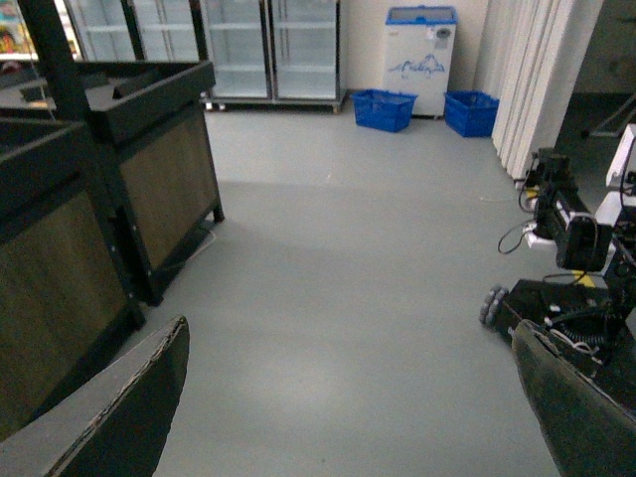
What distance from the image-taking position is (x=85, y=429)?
63mm

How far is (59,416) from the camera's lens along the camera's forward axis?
0.215ft

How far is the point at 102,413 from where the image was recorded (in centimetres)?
6.6

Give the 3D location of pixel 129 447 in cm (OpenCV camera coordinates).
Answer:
(-3.6, 3.9, 7.4)

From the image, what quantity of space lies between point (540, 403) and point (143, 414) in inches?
3.37

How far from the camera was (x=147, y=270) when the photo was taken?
127.3cm

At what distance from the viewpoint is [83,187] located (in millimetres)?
1004

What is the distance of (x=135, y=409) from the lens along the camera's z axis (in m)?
0.075

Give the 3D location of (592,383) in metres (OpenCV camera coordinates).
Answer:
(0.052, 0.027, 0.075)

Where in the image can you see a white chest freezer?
(419, 55)

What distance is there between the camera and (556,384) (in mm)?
83

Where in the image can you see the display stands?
[159,149]

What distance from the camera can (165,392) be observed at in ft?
0.282
